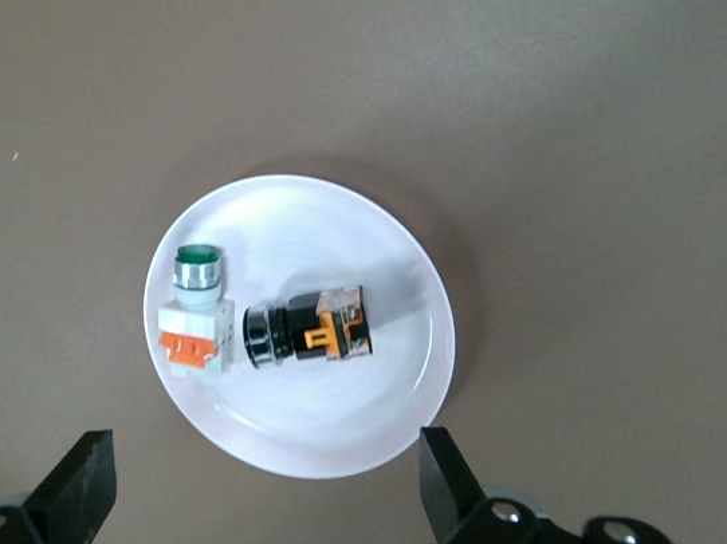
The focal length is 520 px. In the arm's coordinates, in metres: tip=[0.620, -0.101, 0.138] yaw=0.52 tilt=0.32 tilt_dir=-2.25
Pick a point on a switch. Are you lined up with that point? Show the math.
Switch: pixel (307, 326)
Where the gripper would land: (340, 316)
Gap right in the picture ≈ -0.017 m
Gap up in the picture ≈ -0.006 m
Picture right, in the arm's axes = (cos(yaw), sin(yaw)) = (cos(0.52), sin(0.52)) = (0.868, 0.497)
Picture up, in the arm's axes = (-sin(yaw), cos(yaw)) = (-0.497, 0.868)
Move = gap right × picture right + gap up × picture up = -0.017 × (0.868, 0.497) + (-0.006) × (-0.497, 0.868) = (-0.012, -0.014) m
New position = tip + move = (0.620, -0.101) + (-0.012, -0.014) = (0.608, -0.115) m
Distance to move = √((-0.012)² + (-0.014)²) = 0.018 m
Lined up (within 0.02 m)? 0.018 < 0.02, so yes
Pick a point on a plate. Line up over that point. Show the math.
Plate: pixel (310, 421)
Where the gripper would land: (340, 316)
Gap right in the picture ≈ -0.027 m
Gap up in the picture ≈ -0.086 m
Picture right, in the arm's axes = (cos(yaw), sin(yaw)) = (cos(0.52), sin(0.52)) = (0.868, 0.497)
Picture up, in the arm's axes = (-sin(yaw), cos(yaw)) = (-0.497, 0.868)
Move = gap right × picture right + gap up × picture up = -0.027 × (0.868, 0.497) + (-0.086) × (-0.497, 0.868) = (0.019, -0.088) m
New position = tip + move = (0.620, -0.101) + (0.019, -0.088) = (0.639, -0.189) m
Distance to move = √(0.019² + (-0.088)²) = 0.090 m
Lined up to begin with (within 0.02 m)? 0.090 ≥ 0.02, so no
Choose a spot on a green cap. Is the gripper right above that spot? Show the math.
Green cap: pixel (197, 255)
Where the gripper would land: (340, 316)
Gap right in the picture ≈ -0.086 m
Gap up in the picture ≈ 0.025 m
Picture right, in the arm's axes = (cos(yaw), sin(yaw)) = (cos(0.52), sin(0.52)) = (0.868, 0.497)
Picture up, in the arm's axes = (-sin(yaw), cos(yaw)) = (-0.497, 0.868)
Move = gap right × picture right + gap up × picture up = -0.086 × (0.868, 0.497) + 0.025 × (-0.497, 0.868) = (-0.087, -0.021) m
New position = tip + move = (0.620, -0.101) + (-0.087, -0.021) = (0.533, -0.122) m
Distance to move = √((-0.087)² + (-0.021)²) = 0.089 m
Lined up (within 0.02 m)? 0.089 ≥ 0.02, so no
